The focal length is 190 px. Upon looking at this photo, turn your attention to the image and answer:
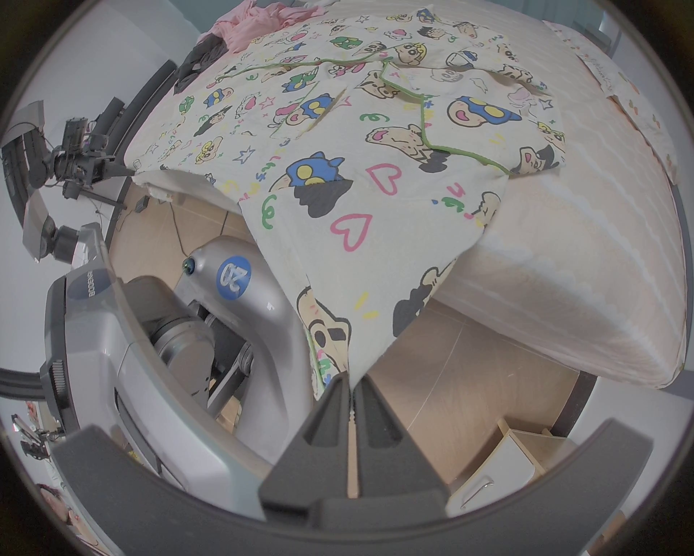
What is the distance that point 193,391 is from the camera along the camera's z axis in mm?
220

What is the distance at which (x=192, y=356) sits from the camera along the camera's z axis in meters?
0.207

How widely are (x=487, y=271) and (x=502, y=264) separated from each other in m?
0.021

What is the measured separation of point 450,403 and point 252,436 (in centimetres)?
54.7

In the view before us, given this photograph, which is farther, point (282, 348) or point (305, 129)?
point (282, 348)

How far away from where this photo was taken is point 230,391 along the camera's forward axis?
1.279 feet

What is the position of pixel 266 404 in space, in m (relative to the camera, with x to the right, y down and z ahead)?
(-0.163, 0.255, 0.316)

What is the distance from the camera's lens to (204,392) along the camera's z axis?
25.8cm

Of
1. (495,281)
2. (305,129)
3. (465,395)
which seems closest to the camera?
(305,129)

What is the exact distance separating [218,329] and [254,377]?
0.169 metres

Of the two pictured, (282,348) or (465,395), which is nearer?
(282,348)

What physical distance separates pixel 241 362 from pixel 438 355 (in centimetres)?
52.9

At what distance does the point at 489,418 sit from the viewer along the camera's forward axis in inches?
16.53

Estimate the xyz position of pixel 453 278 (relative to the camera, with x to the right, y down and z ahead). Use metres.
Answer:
(0.123, 0.001, 0.197)

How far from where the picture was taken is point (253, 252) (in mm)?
371

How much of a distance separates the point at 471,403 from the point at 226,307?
2.367ft

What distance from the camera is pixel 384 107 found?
0.107m

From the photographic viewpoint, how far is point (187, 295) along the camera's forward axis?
1.283 feet

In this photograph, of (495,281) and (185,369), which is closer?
(495,281)

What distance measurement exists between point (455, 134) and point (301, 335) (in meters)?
0.358

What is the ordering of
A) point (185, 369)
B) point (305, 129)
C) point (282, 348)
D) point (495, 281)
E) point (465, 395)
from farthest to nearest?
point (465, 395) → point (282, 348) → point (185, 369) → point (495, 281) → point (305, 129)

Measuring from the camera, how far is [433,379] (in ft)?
1.580

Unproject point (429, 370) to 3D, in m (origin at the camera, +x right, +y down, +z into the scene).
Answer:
(0.241, 0.271, 0.487)
